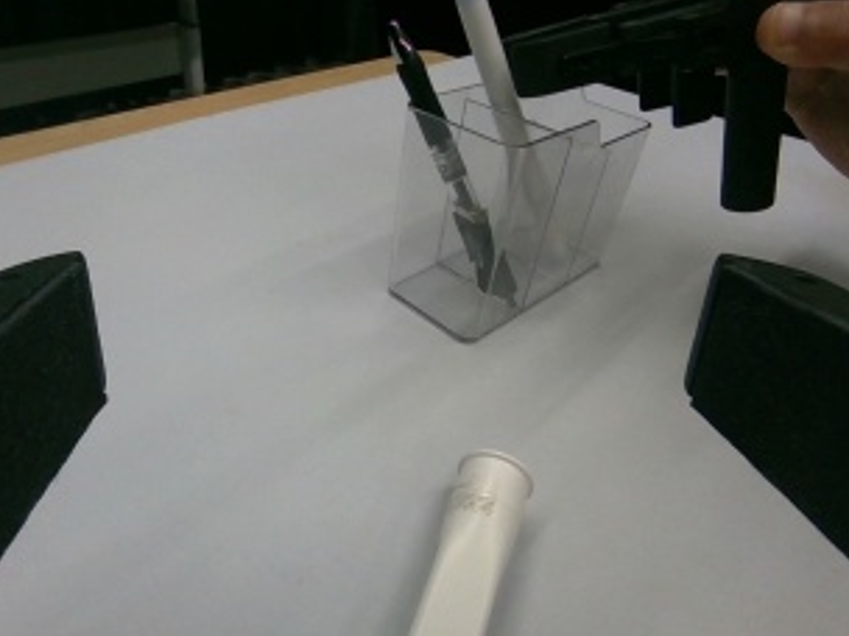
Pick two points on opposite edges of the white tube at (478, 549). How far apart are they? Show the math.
Real size ≈ 2.1 cm
Edges: (439, 538), (506, 558)
Size in pixels = √((506 - 439)² + (558 - 538)²) = 70 px
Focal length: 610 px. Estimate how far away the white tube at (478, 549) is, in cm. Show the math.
Distance from the camera = focal length · real size / size in pixels = 610 · 2.1 / 70 = 18.3 cm
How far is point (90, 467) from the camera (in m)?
0.227
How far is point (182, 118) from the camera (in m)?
0.568
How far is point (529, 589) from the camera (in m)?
0.198
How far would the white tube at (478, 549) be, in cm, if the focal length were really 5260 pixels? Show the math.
Distance from the camera = focal length · real size / size in pixels = 5260 · 2.1 / 70 = 157.8 cm
